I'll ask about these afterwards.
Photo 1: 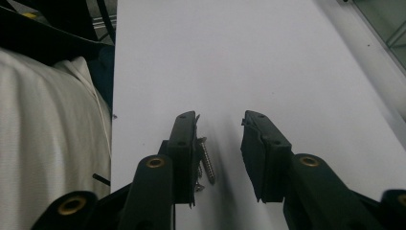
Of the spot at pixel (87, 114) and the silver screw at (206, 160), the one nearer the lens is the silver screw at (206, 160).
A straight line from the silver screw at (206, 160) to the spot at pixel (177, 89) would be 5.0cm long.
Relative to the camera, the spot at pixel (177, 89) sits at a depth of 13.5cm.
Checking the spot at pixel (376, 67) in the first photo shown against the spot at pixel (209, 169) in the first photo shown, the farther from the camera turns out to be the spot at pixel (376, 67) in the first photo shown.
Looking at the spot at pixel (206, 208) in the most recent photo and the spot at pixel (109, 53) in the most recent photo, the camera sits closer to the spot at pixel (206, 208) in the most recent photo.
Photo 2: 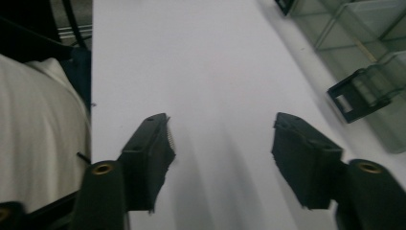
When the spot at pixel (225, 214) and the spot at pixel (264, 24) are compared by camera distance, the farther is the spot at pixel (264, 24).
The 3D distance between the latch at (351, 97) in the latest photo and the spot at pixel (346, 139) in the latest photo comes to 2.7cm.
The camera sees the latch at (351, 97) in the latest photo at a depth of 13.4cm.
